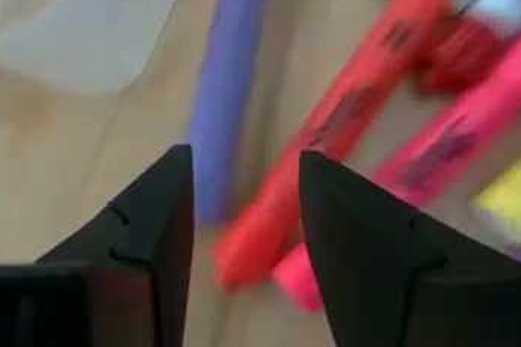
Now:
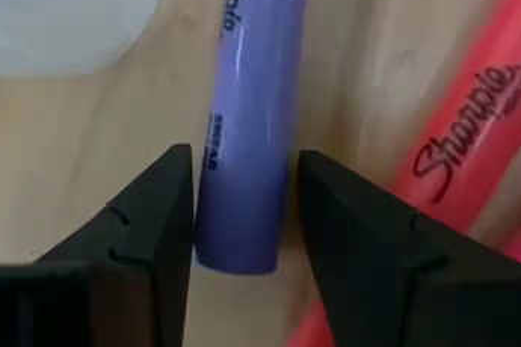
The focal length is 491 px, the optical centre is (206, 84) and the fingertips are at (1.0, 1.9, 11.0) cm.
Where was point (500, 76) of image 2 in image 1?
[357, 93]
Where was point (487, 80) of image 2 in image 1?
[348, 95]
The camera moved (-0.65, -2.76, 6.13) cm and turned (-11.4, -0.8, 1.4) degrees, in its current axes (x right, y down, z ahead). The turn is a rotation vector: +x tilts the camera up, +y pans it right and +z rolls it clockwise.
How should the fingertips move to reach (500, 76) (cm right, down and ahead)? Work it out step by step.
Same point in image 1: (357, 93)
Lens distortion: small
With the camera's turn undone = (357, 93) rotated by (11.4, 0.8, -1.4) degrees = (366, -10)
Disparity in x = 366 - 500 = -134 px
Pixels from centre = 366 - 206 = 160 px
Depth = (focal length × move right - pixels from centre × move ahead) / disparity = (491 × (-0.65) - 160 × 6.13) / (-134) = (-319.15 - 980.8) / (-134) = -1299.95 / (-134) = 9.7 cm
Right of the camera = (x - centre x) × depth / focal length = (500 - 206) × 9.7 / 491 = 5.8 cm
Down from the camera = (y - centre y) × depth / focal length = (76 - 84) × 9.7 / 491 = -0.2 cm
Offset = (right, down, depth) - fingertips = (5.8, -0.2, 9.7) - (1.0, 1.9, 11.0) = (4.8, -2.1, -1.3) cm
Between the fingers? no
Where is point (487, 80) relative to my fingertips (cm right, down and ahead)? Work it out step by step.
Same point in image 1: (348, 95)
Lens distortion: small
With the camera's turn undone = (348, 95) rotated by (11.4, 0.8, -1.4) degrees = (357, -7)
Disparity in x = 357 - 487 = -130 px
Pixels from centre = 357 - 206 = 151 px
Depth = (focal length × move right - pixels from centre × move ahead) / disparity = (491 × (-0.65) - 151 × 6.13) / (-130) = (-319.15 - 925.63) / (-130) = -1244.78 / (-130) = 9.6 cm
Right of the camera = (x - centre x) × depth / focal length = (487 - 206) × 9.6 / 491 = 5.5 cm
Down from the camera = (y - centre y) × depth / focal length = (80 - 84) × 9.6 / 491 = -0.1 cm
Offset = (right, down, depth) - fingertips = (5.5, -0.1, 9.6) - (1.0, 1.9, 11.0) = (4.5, -2.0, -1.4) cm
Between the fingers? no
